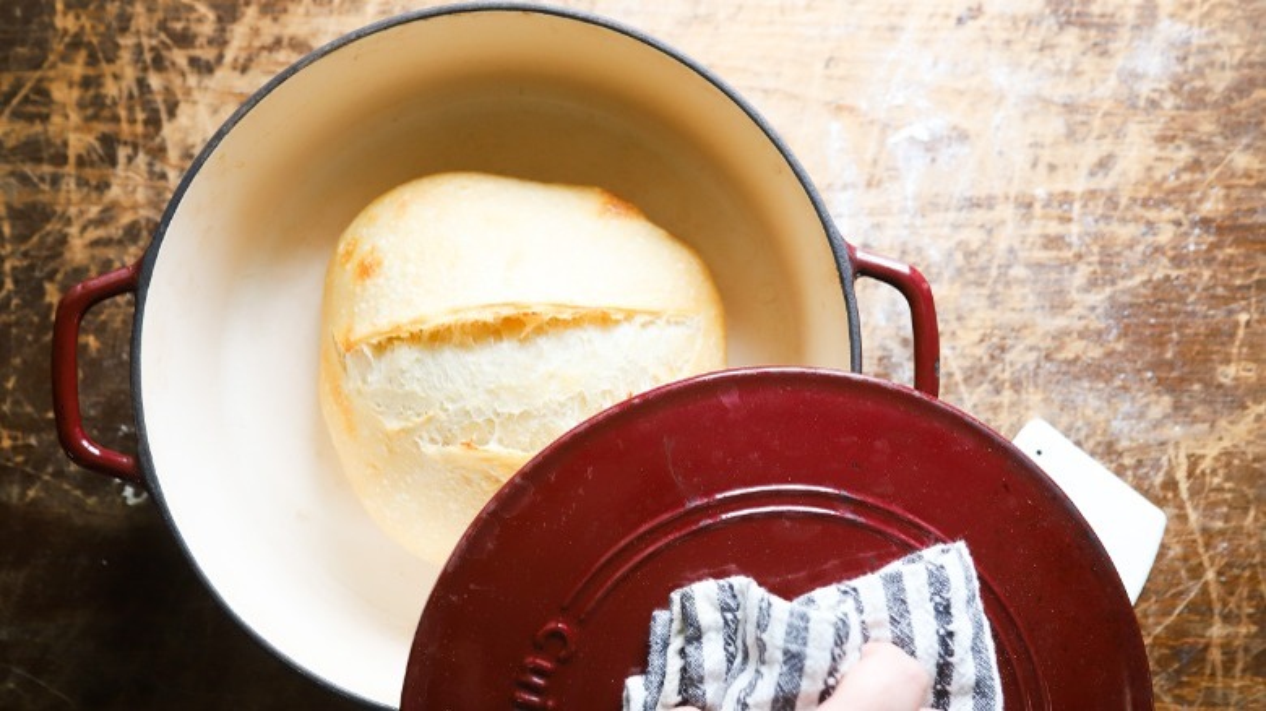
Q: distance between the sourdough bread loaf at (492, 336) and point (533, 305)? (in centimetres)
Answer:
Around 2.3 cm, point to point.
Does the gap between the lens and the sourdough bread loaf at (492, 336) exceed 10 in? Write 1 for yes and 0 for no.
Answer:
1
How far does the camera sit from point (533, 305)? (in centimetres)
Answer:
The camera is 62.9 cm from point (533, 305).
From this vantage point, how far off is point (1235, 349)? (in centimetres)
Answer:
70.7 cm, roughly.
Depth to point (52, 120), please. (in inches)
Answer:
It's about 27.3 in away.
